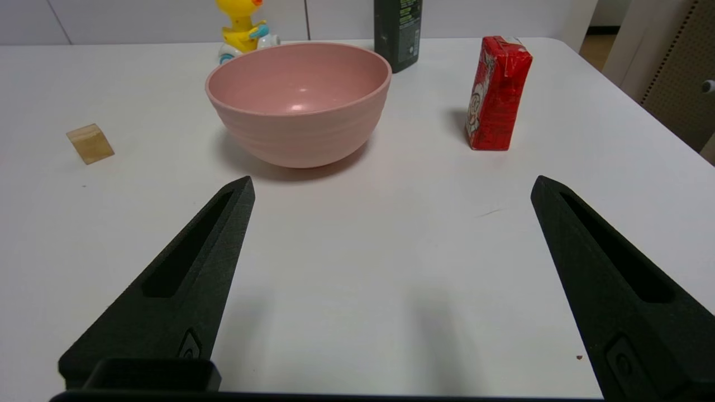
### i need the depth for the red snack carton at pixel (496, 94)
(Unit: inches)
11.7 inches

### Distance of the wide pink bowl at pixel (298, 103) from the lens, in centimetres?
36.7 centimetres

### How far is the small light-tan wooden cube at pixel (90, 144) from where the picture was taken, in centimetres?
33.3 centimetres

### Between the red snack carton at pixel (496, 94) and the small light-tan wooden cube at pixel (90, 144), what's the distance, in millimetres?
366 millimetres

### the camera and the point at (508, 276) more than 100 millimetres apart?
yes

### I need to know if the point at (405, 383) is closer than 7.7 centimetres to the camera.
no

